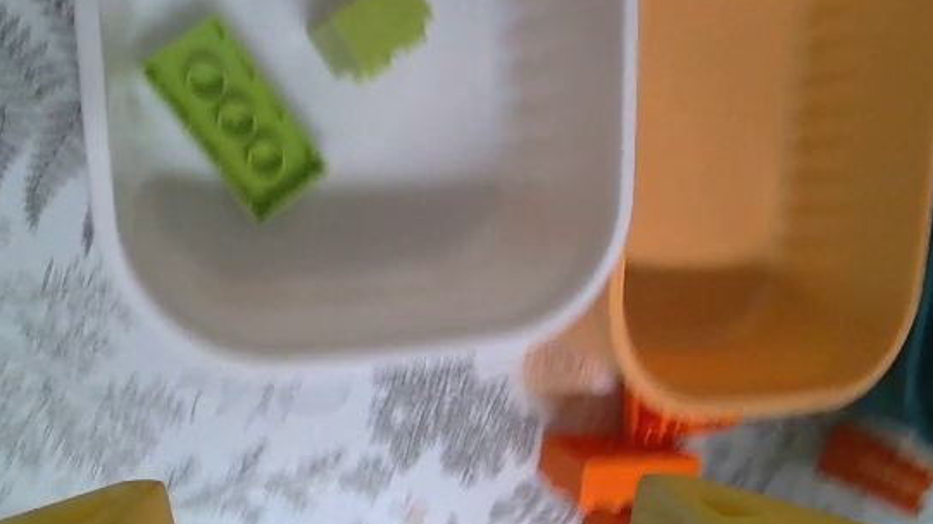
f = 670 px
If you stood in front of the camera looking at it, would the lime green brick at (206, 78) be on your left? no
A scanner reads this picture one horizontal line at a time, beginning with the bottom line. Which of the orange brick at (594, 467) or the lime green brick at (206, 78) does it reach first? the orange brick
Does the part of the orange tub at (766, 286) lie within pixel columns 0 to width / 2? no
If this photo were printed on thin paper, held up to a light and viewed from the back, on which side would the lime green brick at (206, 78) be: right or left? right
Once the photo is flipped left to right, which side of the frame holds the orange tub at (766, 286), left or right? left
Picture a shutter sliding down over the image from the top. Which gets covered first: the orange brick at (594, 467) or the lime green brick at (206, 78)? the lime green brick
